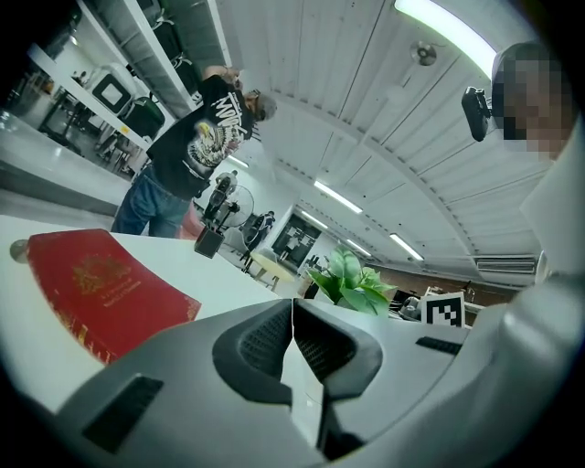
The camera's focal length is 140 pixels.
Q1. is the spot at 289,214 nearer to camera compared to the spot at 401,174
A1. no

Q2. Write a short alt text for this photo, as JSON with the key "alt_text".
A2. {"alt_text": "Wide-angle view past a gripper of a white table in a workshop, with people standing nearby under a ridged white ceiling"}

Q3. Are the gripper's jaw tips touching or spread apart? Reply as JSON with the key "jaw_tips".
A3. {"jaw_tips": "touching"}

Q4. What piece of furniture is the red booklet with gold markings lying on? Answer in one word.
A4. Table

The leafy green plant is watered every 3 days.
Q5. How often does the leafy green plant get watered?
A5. Every 3 days

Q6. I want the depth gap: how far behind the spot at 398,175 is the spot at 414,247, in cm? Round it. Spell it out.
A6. one hundred fifty-four centimetres

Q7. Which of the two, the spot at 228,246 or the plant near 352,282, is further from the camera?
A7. the spot at 228,246

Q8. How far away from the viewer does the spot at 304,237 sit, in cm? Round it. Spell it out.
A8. four hundred forty-four centimetres

